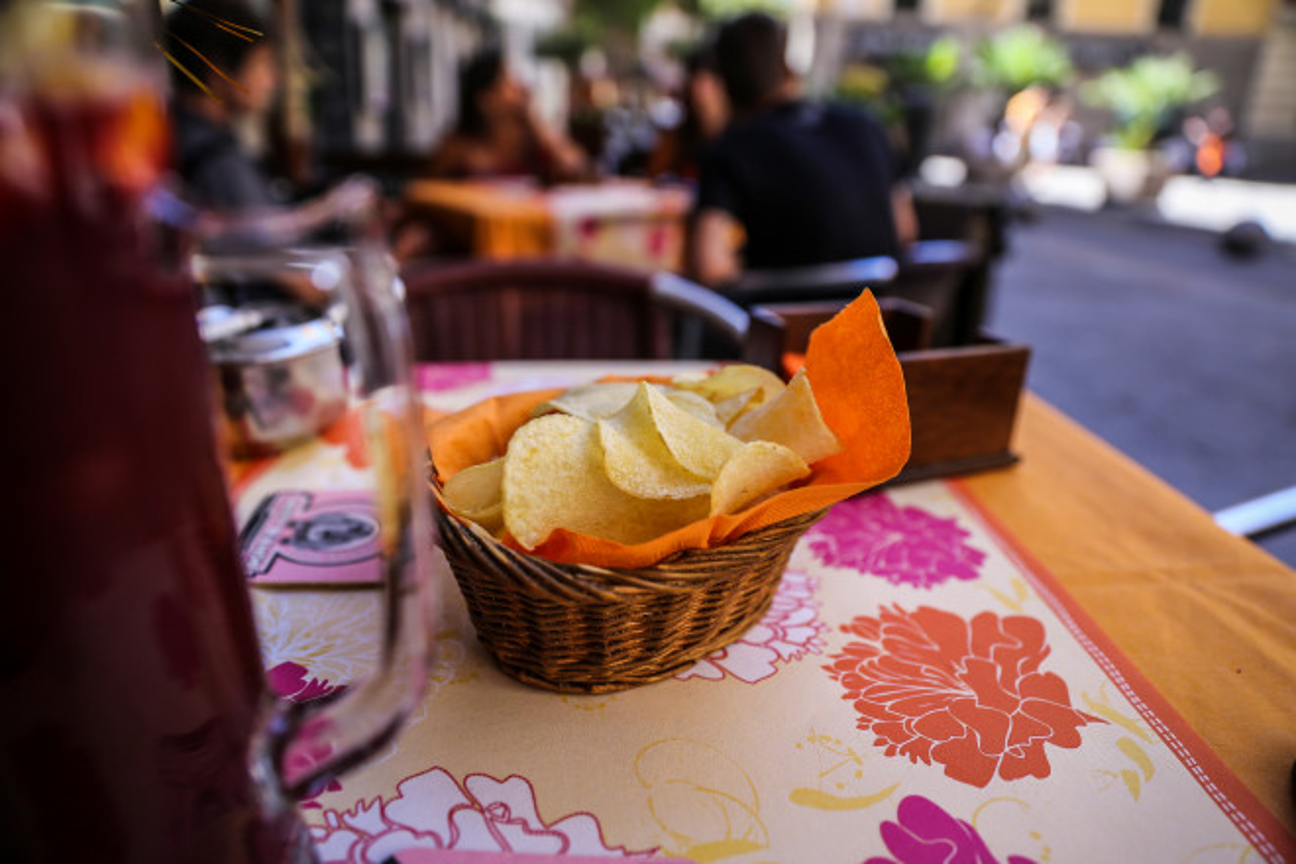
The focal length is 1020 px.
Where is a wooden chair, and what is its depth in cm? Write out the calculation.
Pixel: (556, 311)
Edges: (407, 307), (745, 315)
Apparent span = √((745 − 407)² + (315 − 307)²) = 338 px
Physical span ≈ 39.9 cm
Depth = focal length × physical span ÷ apparent span = 1020 × 39.9 ÷ 338 = 120.4 cm
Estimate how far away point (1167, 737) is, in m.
0.478
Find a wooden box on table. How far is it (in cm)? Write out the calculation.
Pixel: (931, 383)
Edges: (755, 307), (1012, 425)
Apparent span = √((1012 − 755)² + (425 − 307)²) = 283 px
Physical span ≈ 20.4 cm
Depth = focal length × physical span ÷ apparent span = 1020 × 20.4 ÷ 283 = 73.5 cm
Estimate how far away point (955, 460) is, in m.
0.744
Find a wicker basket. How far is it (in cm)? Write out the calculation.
Pixel: (613, 605)
Edges: (472, 617), (770, 597)
Apparent span = √((770 − 472)² + (617 − 597)²) = 299 px
Physical span ≈ 14.0 cm
Depth = focal length × physical span ÷ apparent span = 1020 × 14.0 ÷ 299 = 47.8 cm
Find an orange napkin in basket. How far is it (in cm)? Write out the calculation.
Pixel: (841, 476)
Edges: (444, 480), (908, 409)
Apparent span = √((908 − 444)² + (480 − 409)²) = 469 px
Physical span ≈ 23.8 cm
Depth = focal length × physical span ÷ apparent span = 1020 × 23.8 ÷ 469 = 51.8 cm
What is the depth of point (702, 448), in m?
0.513
